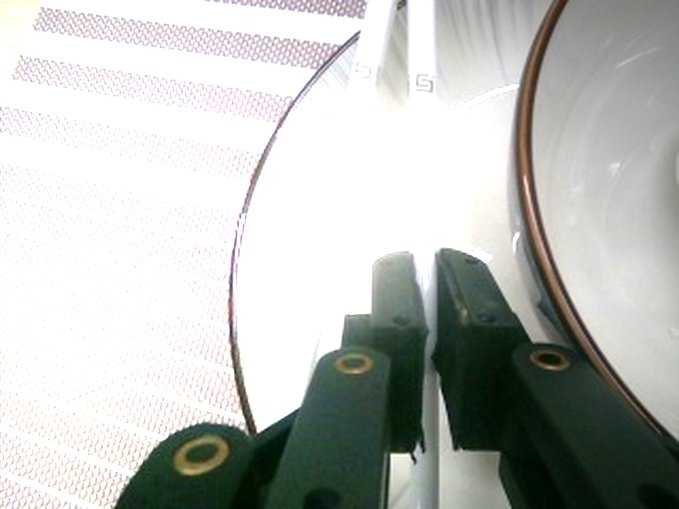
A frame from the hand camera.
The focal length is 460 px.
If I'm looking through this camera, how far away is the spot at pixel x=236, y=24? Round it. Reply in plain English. The camera is 18 cm from the spot at pixel x=236, y=24.
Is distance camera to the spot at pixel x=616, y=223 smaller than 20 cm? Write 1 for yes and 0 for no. 1
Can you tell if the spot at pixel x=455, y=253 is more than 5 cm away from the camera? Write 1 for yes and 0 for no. 1
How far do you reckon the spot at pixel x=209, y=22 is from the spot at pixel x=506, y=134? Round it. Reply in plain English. approx 12 cm
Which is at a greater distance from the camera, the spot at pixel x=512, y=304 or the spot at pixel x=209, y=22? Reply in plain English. The spot at pixel x=209, y=22.
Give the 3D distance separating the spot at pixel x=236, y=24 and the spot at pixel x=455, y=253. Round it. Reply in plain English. Just about 13 cm.
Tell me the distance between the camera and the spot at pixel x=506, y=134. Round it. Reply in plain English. About 14 cm.
